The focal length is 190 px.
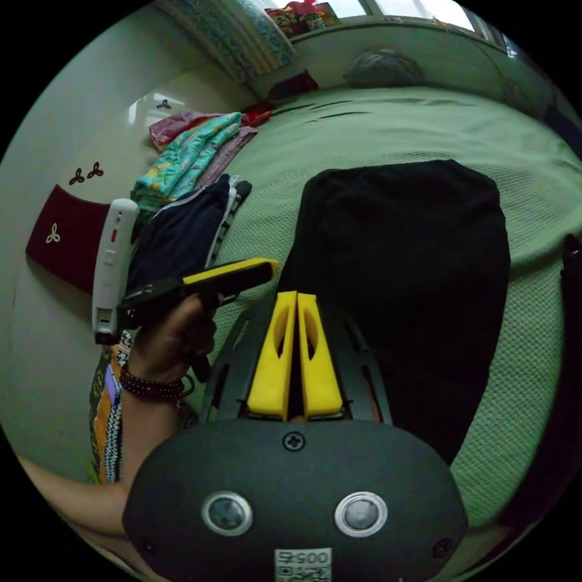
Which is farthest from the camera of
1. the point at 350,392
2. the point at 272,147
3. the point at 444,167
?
the point at 272,147

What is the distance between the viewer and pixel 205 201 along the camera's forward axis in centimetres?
34.9

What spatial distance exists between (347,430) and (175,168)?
30.87 inches

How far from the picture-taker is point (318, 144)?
402mm

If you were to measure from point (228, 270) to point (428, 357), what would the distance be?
0.224 m

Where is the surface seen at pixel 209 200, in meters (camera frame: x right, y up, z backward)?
(-0.171, 0.190, -0.346)

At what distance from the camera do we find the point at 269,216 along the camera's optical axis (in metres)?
0.330

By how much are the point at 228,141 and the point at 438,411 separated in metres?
1.011

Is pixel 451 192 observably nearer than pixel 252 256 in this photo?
Yes

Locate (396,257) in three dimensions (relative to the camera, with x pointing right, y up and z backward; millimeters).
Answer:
(121, 40, -192)

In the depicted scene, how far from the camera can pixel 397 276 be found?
183 millimetres

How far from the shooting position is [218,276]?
0.173m

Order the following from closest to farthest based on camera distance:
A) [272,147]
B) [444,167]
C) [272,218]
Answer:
[444,167], [272,218], [272,147]

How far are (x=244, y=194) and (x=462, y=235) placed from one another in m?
0.426

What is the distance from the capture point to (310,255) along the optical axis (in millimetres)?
245

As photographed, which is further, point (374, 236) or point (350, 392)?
point (374, 236)

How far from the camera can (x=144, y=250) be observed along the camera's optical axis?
0.365m

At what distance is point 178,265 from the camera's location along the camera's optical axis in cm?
32.6

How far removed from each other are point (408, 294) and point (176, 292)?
22.6cm

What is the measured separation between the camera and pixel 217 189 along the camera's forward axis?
345 millimetres

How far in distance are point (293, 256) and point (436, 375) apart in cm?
23.0

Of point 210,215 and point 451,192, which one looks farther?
point 210,215

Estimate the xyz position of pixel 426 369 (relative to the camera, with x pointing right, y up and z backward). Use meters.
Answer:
(0.136, -0.078, -0.146)
